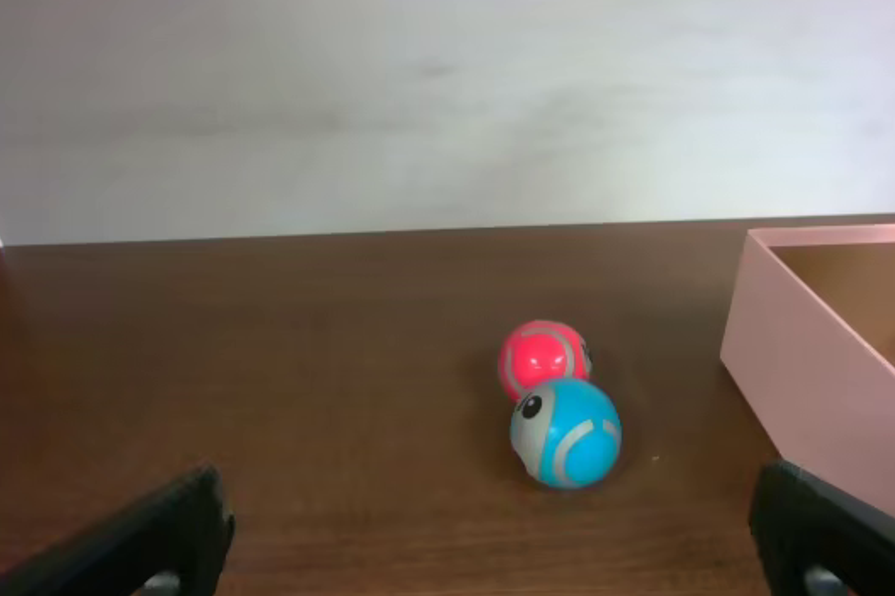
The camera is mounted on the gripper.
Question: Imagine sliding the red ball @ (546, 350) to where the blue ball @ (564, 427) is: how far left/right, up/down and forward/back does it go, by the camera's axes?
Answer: 0.4 centimetres to the right / 3.3 centimetres down / 5.5 centimetres back

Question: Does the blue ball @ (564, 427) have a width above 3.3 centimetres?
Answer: yes

